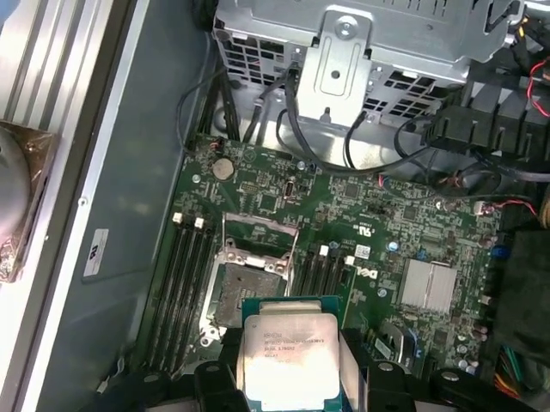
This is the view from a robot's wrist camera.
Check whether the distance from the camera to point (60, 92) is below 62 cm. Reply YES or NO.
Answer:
YES
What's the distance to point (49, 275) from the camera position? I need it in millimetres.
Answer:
173 mm
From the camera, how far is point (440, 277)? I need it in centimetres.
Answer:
30.6 cm
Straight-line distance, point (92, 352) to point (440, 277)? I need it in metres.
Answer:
0.292 m
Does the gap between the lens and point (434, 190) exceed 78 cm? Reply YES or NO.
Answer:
NO
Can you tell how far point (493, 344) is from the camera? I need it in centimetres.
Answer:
29.5 cm
